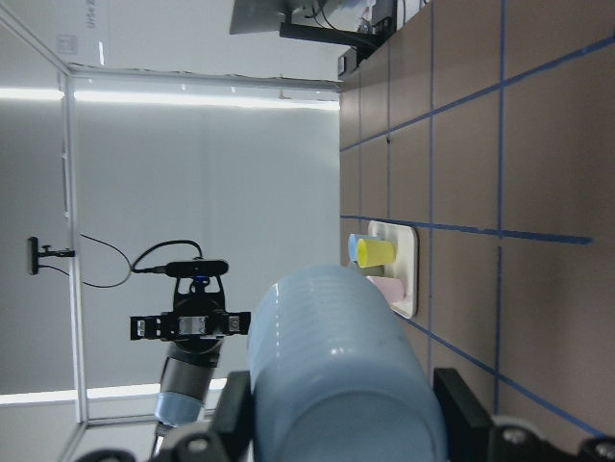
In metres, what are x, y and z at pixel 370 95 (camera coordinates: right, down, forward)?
(0.182, -0.405, 1.339)

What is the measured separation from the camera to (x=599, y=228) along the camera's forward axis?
0.545 meters

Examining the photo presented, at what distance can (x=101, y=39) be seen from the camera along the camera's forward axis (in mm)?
2496

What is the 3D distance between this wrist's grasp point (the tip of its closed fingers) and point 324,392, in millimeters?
47

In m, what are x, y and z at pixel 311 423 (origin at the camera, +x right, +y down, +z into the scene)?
(0.001, 0.050, 0.117)

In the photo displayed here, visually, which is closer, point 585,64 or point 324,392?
point 324,392

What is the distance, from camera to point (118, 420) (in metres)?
1.530

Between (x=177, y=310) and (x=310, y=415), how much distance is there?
469 mm

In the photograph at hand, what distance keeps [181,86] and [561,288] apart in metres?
1.384

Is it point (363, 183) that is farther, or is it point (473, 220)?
point (363, 183)

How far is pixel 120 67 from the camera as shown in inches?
59.00

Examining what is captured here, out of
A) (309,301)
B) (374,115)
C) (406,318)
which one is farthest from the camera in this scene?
(374,115)

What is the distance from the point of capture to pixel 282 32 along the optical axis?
136.3 cm

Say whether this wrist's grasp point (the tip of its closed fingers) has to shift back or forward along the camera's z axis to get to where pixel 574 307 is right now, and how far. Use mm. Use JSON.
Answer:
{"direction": "forward", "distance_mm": 425}

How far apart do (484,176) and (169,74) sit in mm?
1180

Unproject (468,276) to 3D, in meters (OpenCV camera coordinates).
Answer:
(0.296, 0.085, 0.832)

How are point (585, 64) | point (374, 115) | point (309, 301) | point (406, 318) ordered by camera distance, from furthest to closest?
1. point (374, 115)
2. point (406, 318)
3. point (585, 64)
4. point (309, 301)

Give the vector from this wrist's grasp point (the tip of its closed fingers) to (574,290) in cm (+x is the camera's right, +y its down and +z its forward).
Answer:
(33.5, 2.0, 42.5)

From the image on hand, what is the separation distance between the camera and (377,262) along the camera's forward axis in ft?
3.831

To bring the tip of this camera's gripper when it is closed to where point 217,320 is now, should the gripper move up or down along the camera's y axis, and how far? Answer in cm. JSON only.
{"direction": "down", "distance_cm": 5.2}

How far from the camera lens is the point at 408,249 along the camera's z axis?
42.52 inches

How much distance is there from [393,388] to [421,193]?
0.938m

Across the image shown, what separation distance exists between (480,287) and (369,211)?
23.51 inches

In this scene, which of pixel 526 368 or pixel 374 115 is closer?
pixel 526 368

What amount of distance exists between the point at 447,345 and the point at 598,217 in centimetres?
45.0

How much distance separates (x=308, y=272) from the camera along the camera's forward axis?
7.28 inches

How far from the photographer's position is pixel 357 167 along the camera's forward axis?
1463 mm
